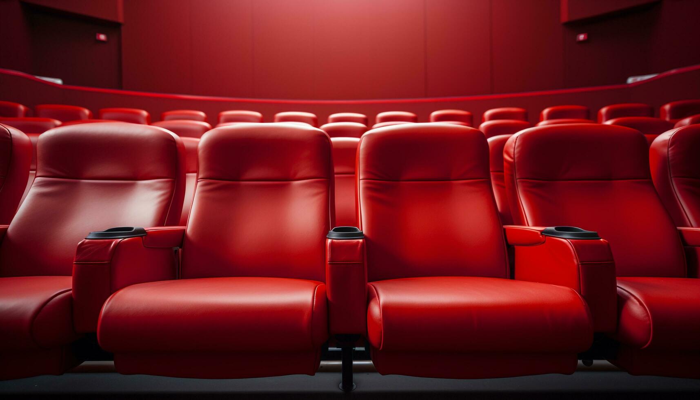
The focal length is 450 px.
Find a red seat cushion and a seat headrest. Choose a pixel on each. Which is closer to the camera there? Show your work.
Red seat cushion: pixel (217, 316), depth ≈ 98.4 cm
Seat headrest: pixel (109, 153), depth ≈ 154.2 cm
Comparison: 98.4 < 154.2
Answer: red seat cushion
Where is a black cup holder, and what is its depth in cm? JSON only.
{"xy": [117, 232], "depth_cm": 114.6}
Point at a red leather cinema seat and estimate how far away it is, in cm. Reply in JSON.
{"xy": [235, 265], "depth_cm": 136.9}
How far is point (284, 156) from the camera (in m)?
1.492
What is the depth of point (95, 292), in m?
1.066
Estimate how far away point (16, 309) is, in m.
1.010
